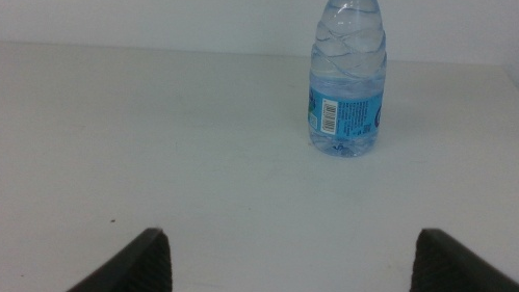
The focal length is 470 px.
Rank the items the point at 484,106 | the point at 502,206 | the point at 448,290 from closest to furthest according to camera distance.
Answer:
the point at 448,290 < the point at 502,206 < the point at 484,106

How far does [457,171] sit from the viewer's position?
402mm

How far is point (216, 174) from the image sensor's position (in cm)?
40.7

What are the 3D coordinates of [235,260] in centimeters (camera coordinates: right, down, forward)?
(-1.6, 7.7, 31.9)

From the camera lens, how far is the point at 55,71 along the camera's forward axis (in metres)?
0.603

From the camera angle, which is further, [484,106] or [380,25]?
[484,106]

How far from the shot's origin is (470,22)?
0.580m

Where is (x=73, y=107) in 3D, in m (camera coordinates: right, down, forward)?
(-0.203, -0.042, 0.518)

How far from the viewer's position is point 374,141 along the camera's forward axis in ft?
1.416

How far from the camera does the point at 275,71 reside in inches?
23.69

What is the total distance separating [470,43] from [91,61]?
493mm

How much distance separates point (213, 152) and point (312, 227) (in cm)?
13.5

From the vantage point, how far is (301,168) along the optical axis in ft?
1.352

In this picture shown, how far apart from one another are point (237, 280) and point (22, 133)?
292 millimetres

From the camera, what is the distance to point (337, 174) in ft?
1.322

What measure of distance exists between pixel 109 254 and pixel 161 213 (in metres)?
0.051

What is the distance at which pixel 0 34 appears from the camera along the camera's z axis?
0.695m

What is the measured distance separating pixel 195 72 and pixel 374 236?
0.348 m

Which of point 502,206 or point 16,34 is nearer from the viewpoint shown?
point 502,206

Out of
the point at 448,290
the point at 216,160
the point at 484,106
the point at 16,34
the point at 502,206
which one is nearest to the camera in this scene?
the point at 448,290

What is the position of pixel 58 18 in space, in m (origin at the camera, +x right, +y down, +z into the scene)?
(-0.282, -0.180, 0.666)

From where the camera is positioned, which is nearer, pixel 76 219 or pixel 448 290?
pixel 448 290

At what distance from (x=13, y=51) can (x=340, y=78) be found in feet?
1.628
